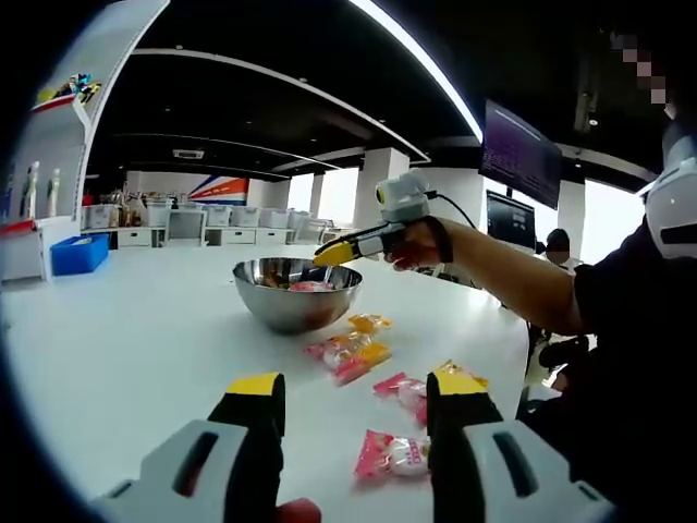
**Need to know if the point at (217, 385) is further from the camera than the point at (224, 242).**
nope

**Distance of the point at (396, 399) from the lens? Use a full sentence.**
The point at (396, 399) has a depth from the camera of 21.3cm.

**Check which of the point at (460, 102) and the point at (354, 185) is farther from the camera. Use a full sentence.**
Between the point at (460, 102) and the point at (354, 185), the one lying at greater depth is the point at (354, 185).

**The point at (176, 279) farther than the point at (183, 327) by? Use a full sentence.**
The depth of the point at (176, 279) minus the depth of the point at (183, 327) comes out to 18.2cm.

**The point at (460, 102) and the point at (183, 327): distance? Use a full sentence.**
The distance of the point at (460, 102) from the point at (183, 327) is about 307.2cm.

